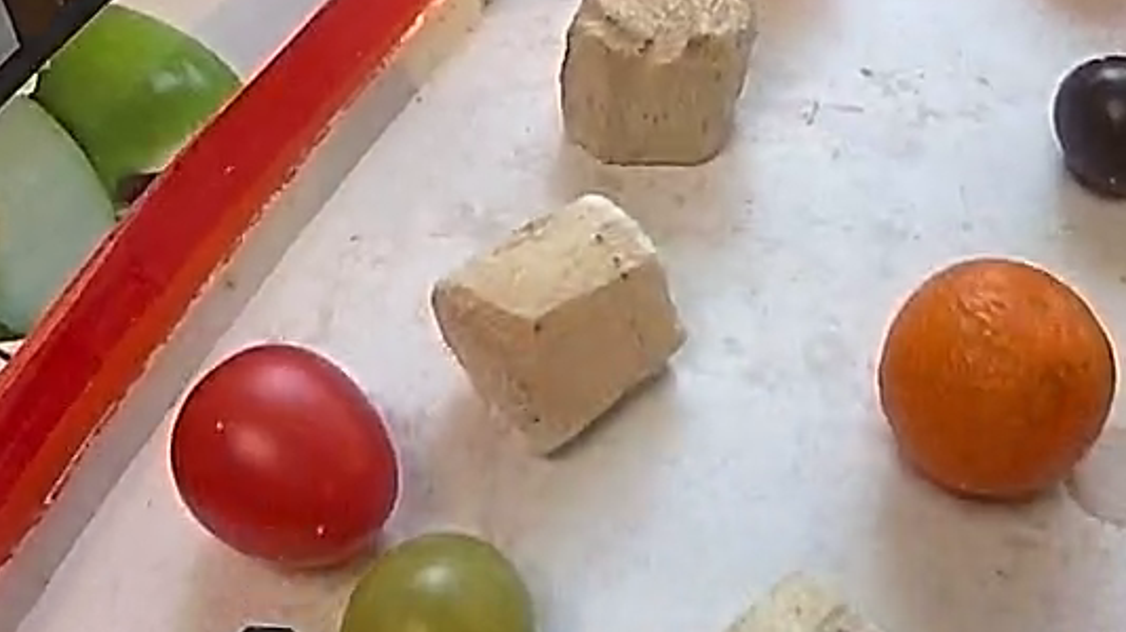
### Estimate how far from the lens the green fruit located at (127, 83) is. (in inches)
Looks like 9.3 inches.

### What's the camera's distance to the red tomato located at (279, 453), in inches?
About 6.8 inches from the camera.

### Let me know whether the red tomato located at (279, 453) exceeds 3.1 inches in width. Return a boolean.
False

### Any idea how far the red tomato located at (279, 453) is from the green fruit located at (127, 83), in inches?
It comes to 4.2 inches.

